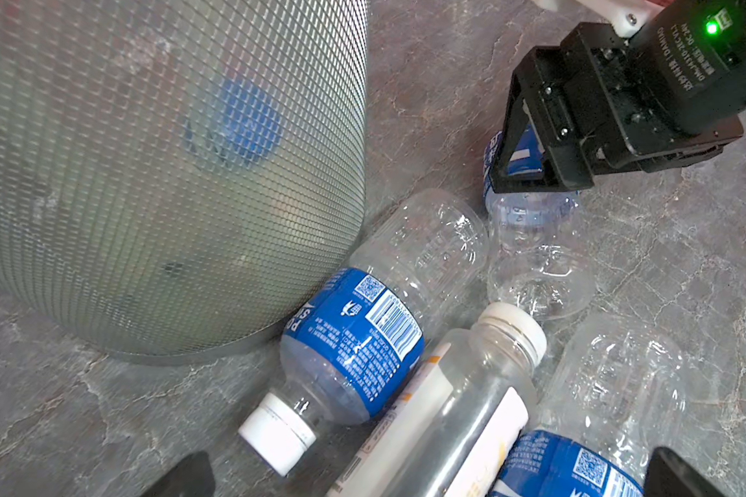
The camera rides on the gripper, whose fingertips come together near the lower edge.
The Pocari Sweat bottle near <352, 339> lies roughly twelve centimetres from the fingertips.
